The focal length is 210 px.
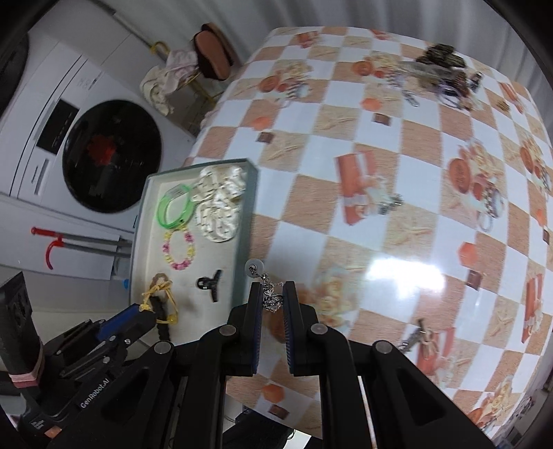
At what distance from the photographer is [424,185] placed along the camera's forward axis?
0.682 feet

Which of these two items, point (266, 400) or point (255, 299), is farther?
point (266, 400)

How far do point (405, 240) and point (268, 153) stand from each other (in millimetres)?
218

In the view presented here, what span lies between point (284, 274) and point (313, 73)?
0.347 m

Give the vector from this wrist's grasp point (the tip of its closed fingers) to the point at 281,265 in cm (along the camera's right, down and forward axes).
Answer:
(1.1, 0.0, 12.7)

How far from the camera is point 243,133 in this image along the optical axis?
1.033ft

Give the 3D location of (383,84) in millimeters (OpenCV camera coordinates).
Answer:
(186, -250, 248)

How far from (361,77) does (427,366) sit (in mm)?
439

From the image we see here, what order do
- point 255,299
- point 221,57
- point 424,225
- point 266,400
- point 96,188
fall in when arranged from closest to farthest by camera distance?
1. point 255,299
2. point 424,225
3. point 266,400
4. point 221,57
5. point 96,188

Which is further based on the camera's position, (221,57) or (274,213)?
(221,57)

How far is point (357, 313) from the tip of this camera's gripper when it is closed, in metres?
0.138

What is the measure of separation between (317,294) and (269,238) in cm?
9.1

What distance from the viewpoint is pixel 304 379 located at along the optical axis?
8.52 inches

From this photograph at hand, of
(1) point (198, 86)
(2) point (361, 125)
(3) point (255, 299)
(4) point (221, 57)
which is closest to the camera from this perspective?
(3) point (255, 299)

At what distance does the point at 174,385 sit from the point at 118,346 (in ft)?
0.357

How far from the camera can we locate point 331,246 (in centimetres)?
24.0

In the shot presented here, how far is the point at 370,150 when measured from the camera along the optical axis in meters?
0.241

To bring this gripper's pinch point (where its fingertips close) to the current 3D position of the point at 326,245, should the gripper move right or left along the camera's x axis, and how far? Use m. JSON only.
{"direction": "right", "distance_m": 0.064}

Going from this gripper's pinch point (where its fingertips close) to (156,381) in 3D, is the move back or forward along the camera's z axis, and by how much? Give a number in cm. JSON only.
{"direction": "back", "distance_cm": 8.0}

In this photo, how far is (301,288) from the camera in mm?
242

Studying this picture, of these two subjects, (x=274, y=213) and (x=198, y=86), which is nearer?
(x=274, y=213)

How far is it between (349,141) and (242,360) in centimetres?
27.9

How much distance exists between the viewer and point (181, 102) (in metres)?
1.062

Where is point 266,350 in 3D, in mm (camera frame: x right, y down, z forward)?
(-5, 145, 242)

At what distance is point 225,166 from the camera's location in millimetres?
266

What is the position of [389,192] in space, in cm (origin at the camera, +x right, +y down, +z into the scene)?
(14.2, -5.2, 22.5)

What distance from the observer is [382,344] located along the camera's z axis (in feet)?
0.219
